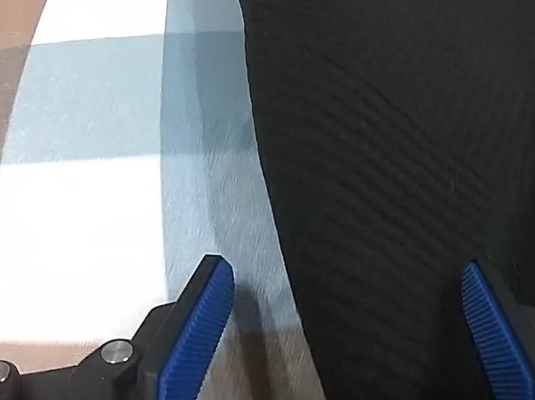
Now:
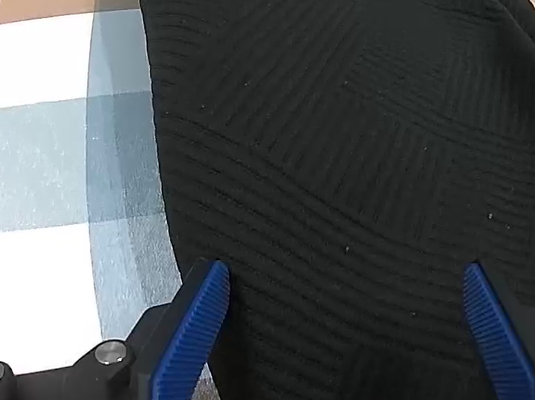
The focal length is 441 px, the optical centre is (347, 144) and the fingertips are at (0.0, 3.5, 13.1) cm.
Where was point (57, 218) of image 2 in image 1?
[125, 150]
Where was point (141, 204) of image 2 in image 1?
[221, 140]
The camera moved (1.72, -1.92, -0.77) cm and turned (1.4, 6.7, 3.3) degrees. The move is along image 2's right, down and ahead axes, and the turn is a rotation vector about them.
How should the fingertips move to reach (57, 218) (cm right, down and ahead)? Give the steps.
Same point in image 1: (125, 150)
Lens distortion: too large to triangulate
Depth by eye ≈ 15.3 cm
Right of the camera ≈ -12.1 cm
Down from the camera ≈ 3.1 cm
Offset = (right, down, depth) - fingertips = (-12.1, 3.1, 15.3) - (0.0, 3.5, 13.1) = (-12.1, -0.4, 2.2) cm
If I closed now, would that point be between the fingertips? no
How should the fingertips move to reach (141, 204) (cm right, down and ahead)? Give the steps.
Same point in image 1: (221, 140)
Lens distortion: too large to triangulate
Depth by eye ≈ 17.1 cm
Right of the camera ≈ -8.7 cm
Down from the camera ≈ 2.5 cm
Offset = (right, down, depth) - fingertips = (-8.7, 2.5, 17.1) - (0.0, 3.5, 13.1) = (-8.7, -1.0, 4.0) cm
If I closed now, would that point be between the fingertips? no
